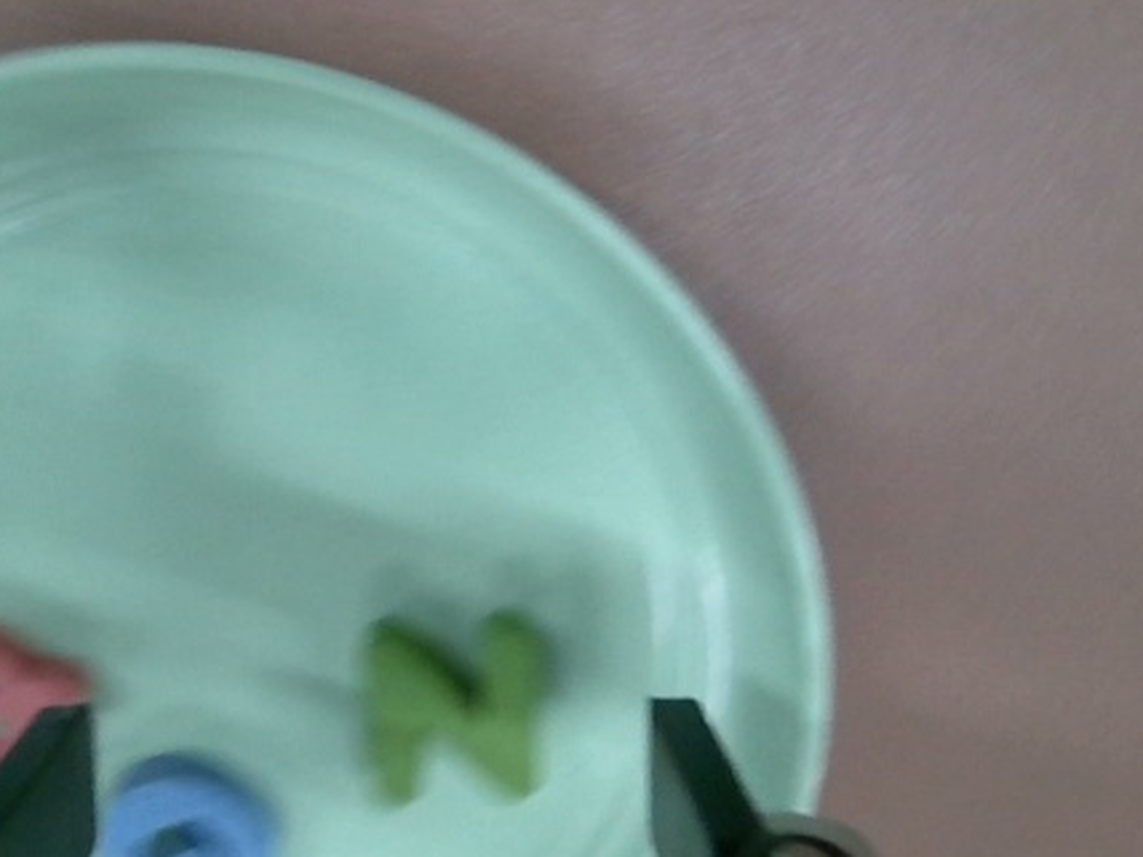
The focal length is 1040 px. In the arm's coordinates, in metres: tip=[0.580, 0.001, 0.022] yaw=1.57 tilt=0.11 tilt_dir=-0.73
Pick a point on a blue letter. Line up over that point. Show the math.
Blue letter: at (188, 842)
Where the gripper would land: (379, 687)
Gap right in the image ~ -0.036 m
Gap up in the image ~ -0.033 m
Image right, in the arm's axes = (cos(yaw), sin(yaw)) = (cos(1.57), sin(1.57)) = (0.001, 1.000)
Image up, in the arm's axes = (-sin(yaw), cos(yaw)) = (-1.000, 0.001)
Move = gap right * image right + gap up * image up = -0.036 * (0.001, 1.000) + (-0.033) * (-1.000, 0.001) = (0.033, -0.036) m
Goal = tip + move = (0.580, 0.001) + (0.033, -0.036) = (0.613, -0.035) m
Distance to move = sqrt(0.033**2 + (-0.036)**2) = 0.049 m
Lined up before the move (within 0.02 m)? 0.049 >= 0.02, so no
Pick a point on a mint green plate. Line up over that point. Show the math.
Mint green plate: at (249, 241)
Where the gripper would land: (379, 687)
Gap right in the image ~ -0.019 m
Gap up in the image ~ 0.076 m
Image right, in the arm's axes = (cos(yaw), sin(yaw)) = (cos(1.57), sin(1.57)) = (0.001, 1.000)
Image up, in the arm's axes = (-sin(yaw), cos(yaw)) = (-1.000, 0.001)
Move = gap right * image right + gap up * image up = -0.019 * (0.001, 1.000) + 0.076 * (-1.000, 0.001) = (-0.076, -0.019) m
Goal = tip + move = (0.580, 0.001) + (-0.076, -0.019) = (0.504, -0.018) m
Distance to move = sqrt((-0.076)**2 + (-0.019)**2) = 0.078 m
Lined up before the move (within 0.02 m)? 0.078 >= 0.02, so no
